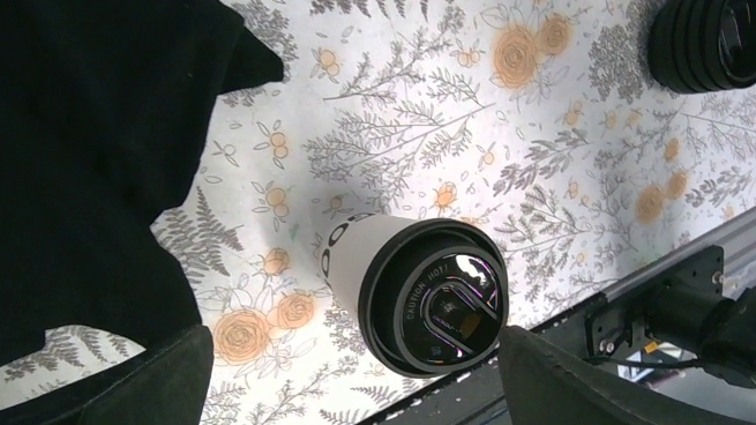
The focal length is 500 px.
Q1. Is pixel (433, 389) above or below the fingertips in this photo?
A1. below

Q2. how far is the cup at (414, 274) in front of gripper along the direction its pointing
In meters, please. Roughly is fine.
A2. 0.07 meters

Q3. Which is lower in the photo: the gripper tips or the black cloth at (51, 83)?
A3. the gripper tips

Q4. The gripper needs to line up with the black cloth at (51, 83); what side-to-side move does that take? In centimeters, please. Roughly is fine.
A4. 15 centimeters left

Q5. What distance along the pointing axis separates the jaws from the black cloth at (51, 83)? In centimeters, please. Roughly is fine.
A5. 13 centimeters

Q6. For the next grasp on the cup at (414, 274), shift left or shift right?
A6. right

